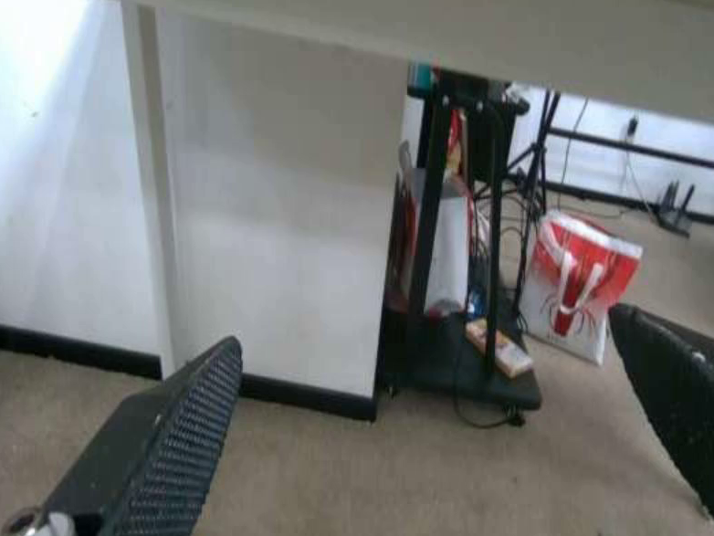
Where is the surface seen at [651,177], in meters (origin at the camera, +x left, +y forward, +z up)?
(-1.890, 2.746, 0.435)

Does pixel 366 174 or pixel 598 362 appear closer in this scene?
pixel 366 174

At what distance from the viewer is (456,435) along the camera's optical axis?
3.347 ft

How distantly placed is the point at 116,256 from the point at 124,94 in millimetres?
259

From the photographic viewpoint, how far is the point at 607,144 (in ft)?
8.41

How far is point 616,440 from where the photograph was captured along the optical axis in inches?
42.26

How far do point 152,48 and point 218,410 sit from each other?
2.477ft

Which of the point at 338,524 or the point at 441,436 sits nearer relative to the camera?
the point at 338,524

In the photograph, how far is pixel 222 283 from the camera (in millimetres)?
958

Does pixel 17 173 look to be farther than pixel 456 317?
No

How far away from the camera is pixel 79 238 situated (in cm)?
96.4

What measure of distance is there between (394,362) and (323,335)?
205mm

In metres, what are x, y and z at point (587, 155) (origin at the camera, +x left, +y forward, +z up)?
(-1.467, 2.759, 0.533)

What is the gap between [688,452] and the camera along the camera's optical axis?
0.08 metres

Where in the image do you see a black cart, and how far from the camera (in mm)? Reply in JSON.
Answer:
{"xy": [458, 366], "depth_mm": 1099}

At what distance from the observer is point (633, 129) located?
8.812ft

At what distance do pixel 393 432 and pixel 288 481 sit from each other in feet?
0.85

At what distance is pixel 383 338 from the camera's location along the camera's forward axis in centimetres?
113.6
